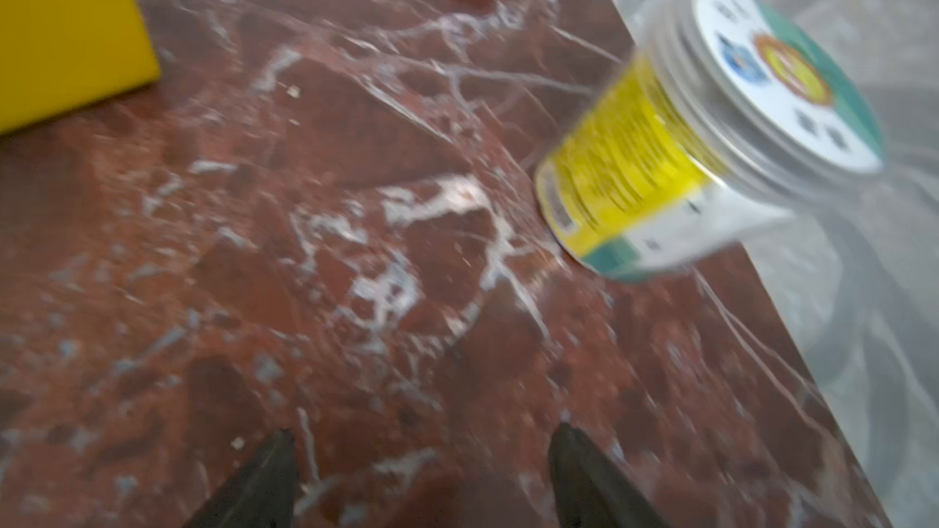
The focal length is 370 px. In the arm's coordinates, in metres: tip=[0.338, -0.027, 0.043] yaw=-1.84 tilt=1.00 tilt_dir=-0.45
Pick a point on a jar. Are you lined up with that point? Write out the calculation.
Jar: at (679, 145)
Where the gripper would land if it went straight down: (399, 446)
Gap right in the picture: about 0.075 m
Gap up in the picture: about 0.080 m
Picture right, in the arm's axes = (cos(yaw), sin(yaw)) = (cos(-1.84), sin(-1.84)) = (-0.266, -0.964)
Picture up, in the arm's axes = (-sin(yaw), cos(yaw)) = (0.964, -0.266)
Move = gap right * picture right + gap up * picture up = 0.075 * (-0.266, -0.964) + 0.080 * (0.964, -0.266) = (0.057, -0.094) m
Target = tip + move = (0.338, -0.027) + (0.057, -0.094) = (0.395, -0.121) m
Length of the move = sqrt(0.057^2 + (-0.094)^2) = 0.110 m
Lined up (within 0.02 m)? 0.110 >= 0.02, so no
